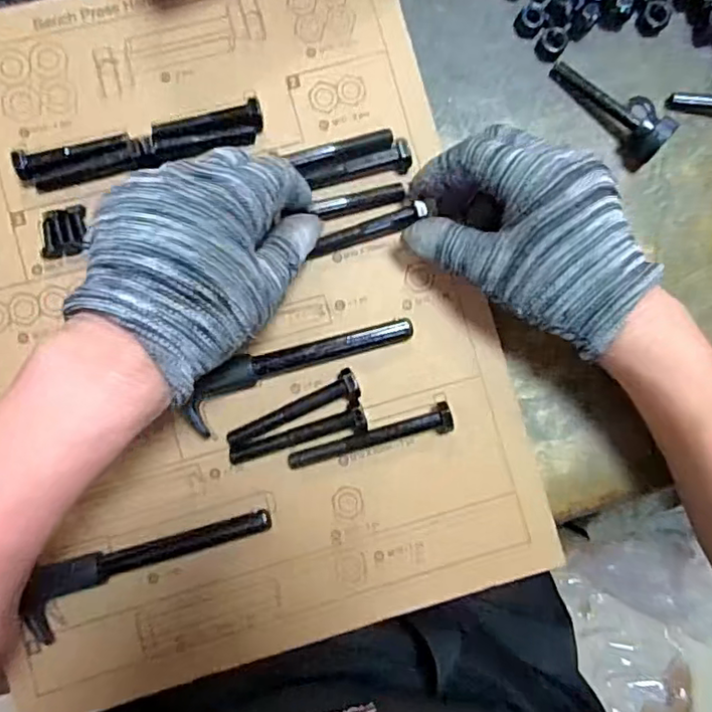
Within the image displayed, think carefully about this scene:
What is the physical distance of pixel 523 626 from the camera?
1.416ft

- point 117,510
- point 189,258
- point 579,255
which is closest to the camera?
point 189,258

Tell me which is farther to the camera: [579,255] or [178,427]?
[178,427]

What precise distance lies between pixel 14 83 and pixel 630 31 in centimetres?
35.6

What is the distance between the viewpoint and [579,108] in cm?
36.1

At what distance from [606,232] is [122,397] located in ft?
0.741

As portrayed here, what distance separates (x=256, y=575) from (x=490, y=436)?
0.148m

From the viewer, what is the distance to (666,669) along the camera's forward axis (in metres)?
1.104

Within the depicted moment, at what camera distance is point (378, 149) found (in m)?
0.341

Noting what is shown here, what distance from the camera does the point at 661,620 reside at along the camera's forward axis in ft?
3.642

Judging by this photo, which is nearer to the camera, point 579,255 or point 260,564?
point 579,255

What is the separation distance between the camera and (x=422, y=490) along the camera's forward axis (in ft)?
1.120

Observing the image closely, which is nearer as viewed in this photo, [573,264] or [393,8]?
[573,264]

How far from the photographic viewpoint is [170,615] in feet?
1.089

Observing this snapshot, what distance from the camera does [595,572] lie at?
1.075 meters

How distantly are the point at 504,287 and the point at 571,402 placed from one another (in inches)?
3.79

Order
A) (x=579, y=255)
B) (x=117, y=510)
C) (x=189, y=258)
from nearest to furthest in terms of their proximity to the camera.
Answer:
(x=189, y=258)
(x=579, y=255)
(x=117, y=510)

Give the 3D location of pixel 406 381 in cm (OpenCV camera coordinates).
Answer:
(2.8, 1.4, 34.3)

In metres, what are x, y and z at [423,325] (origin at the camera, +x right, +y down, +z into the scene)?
(0.038, -0.017, 0.345)

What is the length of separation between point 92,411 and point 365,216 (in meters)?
0.182

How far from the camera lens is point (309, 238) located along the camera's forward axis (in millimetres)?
309

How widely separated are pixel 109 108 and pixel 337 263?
0.509 ft

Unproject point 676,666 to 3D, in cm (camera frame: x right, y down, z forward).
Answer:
(57.4, 55.5, 109.8)
